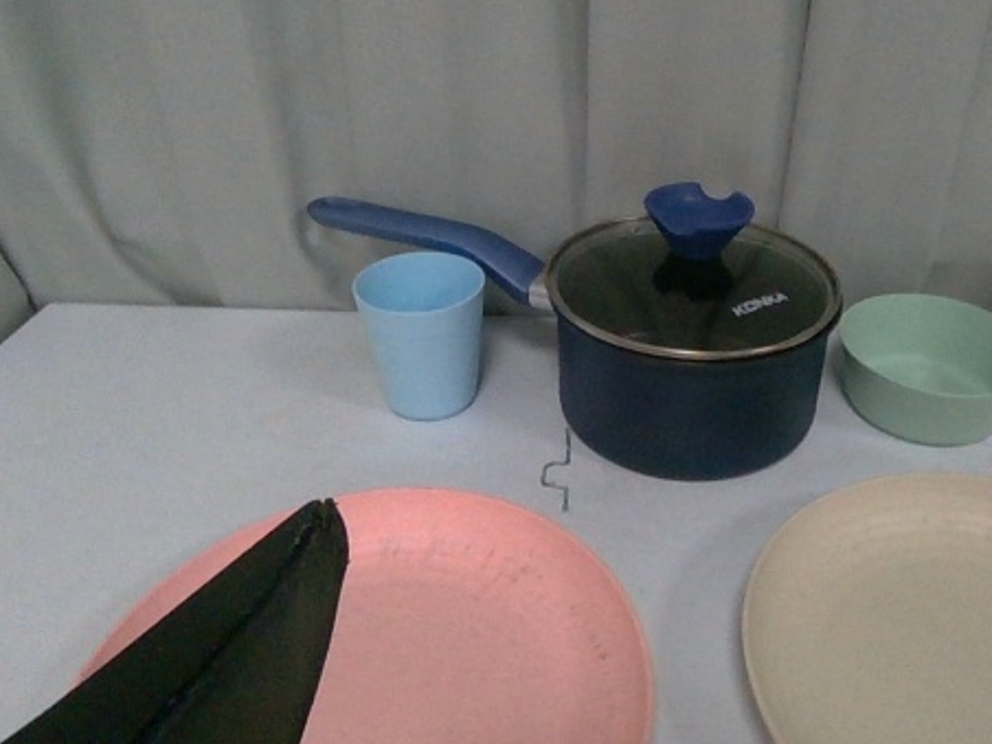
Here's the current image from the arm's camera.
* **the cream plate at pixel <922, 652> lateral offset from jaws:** right: 5.3 in
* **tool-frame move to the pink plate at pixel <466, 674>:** left: 2.8 in, down: 10.1 in, forward: 7.0 in
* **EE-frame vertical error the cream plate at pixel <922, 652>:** down: 10.0 in
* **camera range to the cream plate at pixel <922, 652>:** 15.4 in
